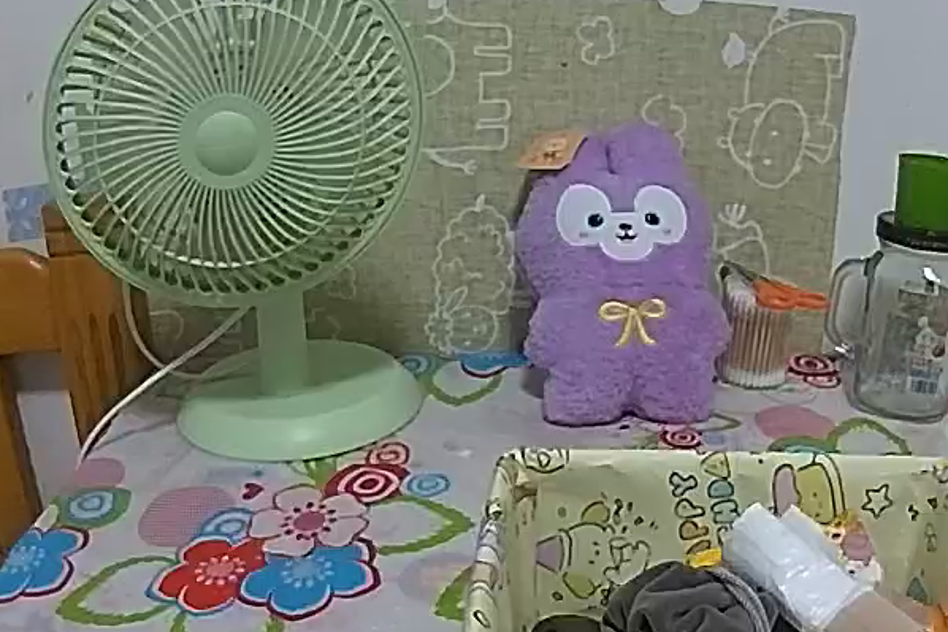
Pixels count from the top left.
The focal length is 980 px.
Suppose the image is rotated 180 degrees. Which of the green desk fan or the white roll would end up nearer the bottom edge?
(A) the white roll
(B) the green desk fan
(B) the green desk fan
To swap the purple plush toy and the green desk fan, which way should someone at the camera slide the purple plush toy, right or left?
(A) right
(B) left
(B) left
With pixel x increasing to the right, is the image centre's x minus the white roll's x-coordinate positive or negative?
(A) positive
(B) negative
(B) negative
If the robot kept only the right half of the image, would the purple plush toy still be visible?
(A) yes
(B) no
(A) yes
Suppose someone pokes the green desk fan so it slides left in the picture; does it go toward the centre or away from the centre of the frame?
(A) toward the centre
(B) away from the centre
(B) away from the centre
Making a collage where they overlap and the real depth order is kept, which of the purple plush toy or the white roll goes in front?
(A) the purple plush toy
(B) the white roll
(B) the white roll
